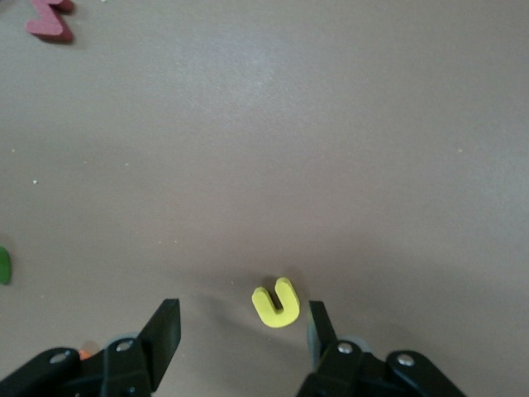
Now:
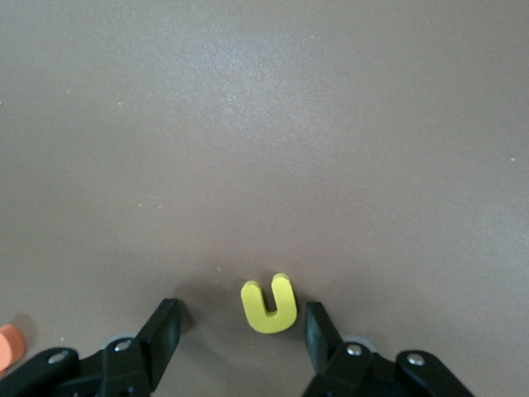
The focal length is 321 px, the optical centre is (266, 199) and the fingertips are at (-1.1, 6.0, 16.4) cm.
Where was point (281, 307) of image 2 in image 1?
[285, 305]
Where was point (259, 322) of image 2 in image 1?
[271, 319]
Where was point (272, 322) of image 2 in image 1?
[280, 318]
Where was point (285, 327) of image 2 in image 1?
[291, 321]
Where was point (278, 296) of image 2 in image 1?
[282, 296]
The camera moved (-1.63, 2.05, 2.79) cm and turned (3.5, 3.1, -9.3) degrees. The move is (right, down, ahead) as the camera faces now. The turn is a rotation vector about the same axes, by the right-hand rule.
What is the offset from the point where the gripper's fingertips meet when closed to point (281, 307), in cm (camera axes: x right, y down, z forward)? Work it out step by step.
Match in image 1: (285, 305)
Lens distortion: small
Corrected for the turn = (285, 305) rotated by (-3.5, -3.1, 9.3) degrees = (249, 327)
Parallax in x = 249 - 281 = -32 px
Pixels from centre = 249 - 266 = -17 px
Depth = (focal length * move right - pixels from centre * move ahead) / parallax = (321 * (-1.63) - (-17) * 2.79) / (-32) = (-523.23 - (-47.43)) / (-32) = -475.8 / (-32) = 14.9 cm
Right of the camera = (x - centre x) * depth / focal length = (281 - 266) * 14.9 / 321 = 0.7 cm
Down from the camera = (y - centre y) * depth / focal length = (307 - 199) * 14.9 / 321 = 5.0 cm
Offset = (right, down, depth) - fingertips = (0.7, 5.0, 14.9) - (-1.1, 6.0, 16.4) = (1.8, -1.0, -1.5) cm
Between the fingers? maybe
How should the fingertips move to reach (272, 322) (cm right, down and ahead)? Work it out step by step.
Match in image 1: (280, 318)
Lens distortion: small
Corrected for the turn = (280, 318) rotated by (-3.5, -3.1, 9.3) degrees = (241, 340)
Parallax in x = 241 - 272 = -31 px
Pixels from centre = 241 - 266 = -25 px
Depth = (focal length * move right - pixels from centre * move ahead) / parallax = (321 * (-1.63) - (-25) * 2.79) / (-31) = (-523.23 - (-69.75)) / (-31) = -453.48 / (-31) = 14.6 cm
Right of the camera = (x - centre x) * depth / focal length = (272 - 266) * 14.6 / 321 = 0.3 cm
Down from the camera = (y - centre y) * depth / focal length = (322 - 199) * 14.6 / 321 = 5.6 cm
Offset = (right, down, depth) - fingertips = (0.3, 5.6, 14.6) - (-1.1, 6.0, 16.4) = (1.4, -0.4, -1.8) cm
Between the fingers? yes
